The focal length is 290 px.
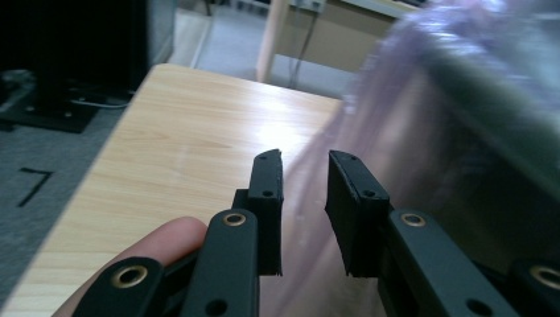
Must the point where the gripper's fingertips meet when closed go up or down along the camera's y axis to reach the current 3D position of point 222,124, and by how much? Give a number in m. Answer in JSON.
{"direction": "up", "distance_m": 0.048}

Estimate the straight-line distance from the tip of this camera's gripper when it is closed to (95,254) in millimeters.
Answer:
177

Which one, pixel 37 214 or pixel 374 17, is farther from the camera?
pixel 374 17

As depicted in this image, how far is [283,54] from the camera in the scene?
5.182ft

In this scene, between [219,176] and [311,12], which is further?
[311,12]

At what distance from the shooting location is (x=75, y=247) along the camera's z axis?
0.658 feet

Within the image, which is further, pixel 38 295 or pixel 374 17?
pixel 374 17

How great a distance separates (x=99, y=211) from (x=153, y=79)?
0.23 meters

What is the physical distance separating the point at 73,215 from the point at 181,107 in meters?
0.19

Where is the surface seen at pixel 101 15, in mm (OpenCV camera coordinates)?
(-661, -531, 1055)

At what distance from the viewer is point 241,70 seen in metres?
1.97

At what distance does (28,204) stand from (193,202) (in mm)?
944

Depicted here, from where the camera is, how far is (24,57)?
1.11m

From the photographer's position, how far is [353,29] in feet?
4.90

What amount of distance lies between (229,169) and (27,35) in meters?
1.15

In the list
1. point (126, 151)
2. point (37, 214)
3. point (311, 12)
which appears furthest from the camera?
point (311, 12)

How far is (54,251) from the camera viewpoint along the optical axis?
19.5 cm

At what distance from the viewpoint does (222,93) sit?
1.390 ft

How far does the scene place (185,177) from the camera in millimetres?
278

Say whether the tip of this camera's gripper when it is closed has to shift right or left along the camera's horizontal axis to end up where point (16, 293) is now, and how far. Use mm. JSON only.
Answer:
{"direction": "left", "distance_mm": 169}

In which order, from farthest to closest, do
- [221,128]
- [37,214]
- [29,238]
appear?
1. [37,214]
2. [29,238]
3. [221,128]

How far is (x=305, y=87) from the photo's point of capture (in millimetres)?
1883

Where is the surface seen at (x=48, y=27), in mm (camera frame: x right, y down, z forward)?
(-797, -453, 981)

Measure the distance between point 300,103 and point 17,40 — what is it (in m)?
1.22

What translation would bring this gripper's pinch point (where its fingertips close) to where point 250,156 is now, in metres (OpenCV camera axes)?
(-0.043, -0.008, 0.217)

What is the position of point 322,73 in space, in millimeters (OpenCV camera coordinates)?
(289, -552, 1864)

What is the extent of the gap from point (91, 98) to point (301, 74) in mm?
1142
